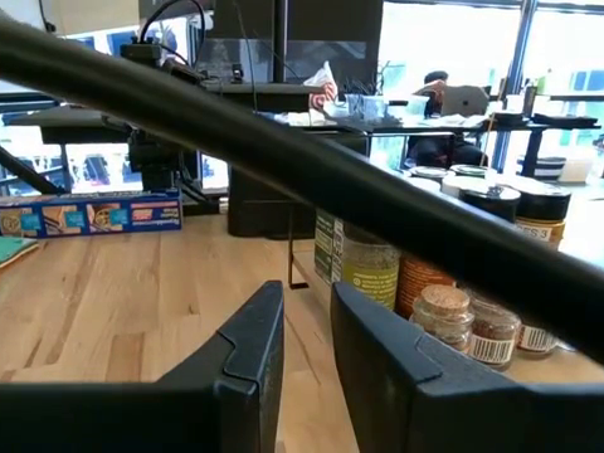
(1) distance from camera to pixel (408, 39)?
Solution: 138.4 in
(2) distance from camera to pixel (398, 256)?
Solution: 12.4 in
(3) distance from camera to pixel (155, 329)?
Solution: 15.9 in
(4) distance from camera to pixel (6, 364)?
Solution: 13.5 in
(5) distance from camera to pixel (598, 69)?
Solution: 157.7 in
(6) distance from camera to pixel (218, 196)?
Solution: 29.9 in
